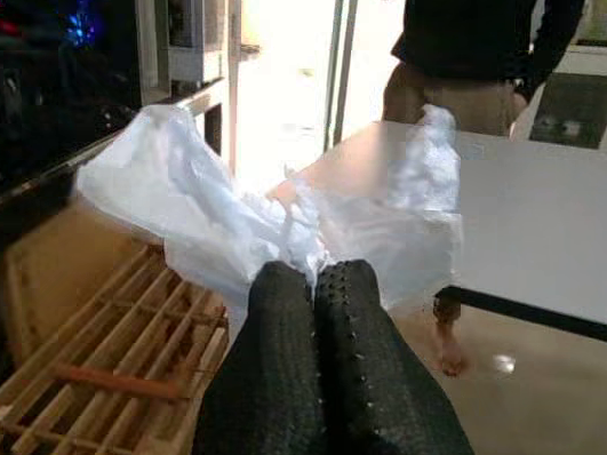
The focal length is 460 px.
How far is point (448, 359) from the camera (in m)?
1.242
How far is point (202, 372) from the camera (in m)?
0.605
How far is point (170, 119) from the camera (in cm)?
11.7
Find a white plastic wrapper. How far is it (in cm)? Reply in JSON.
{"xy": [157, 180], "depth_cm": 11.1}
